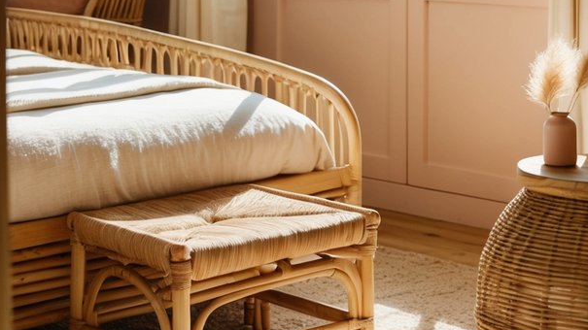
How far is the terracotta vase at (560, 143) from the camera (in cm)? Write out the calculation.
Endpoints: (560, 112), (560, 169)
Physical size ≈ 10.2 cm
Size in pixels = 169 - 112 = 57 px
Focal length ≈ 1290 px
Distance = focal length · physical size / size in pixels = 1290 · 10.2 / 57 = 230.8 cm
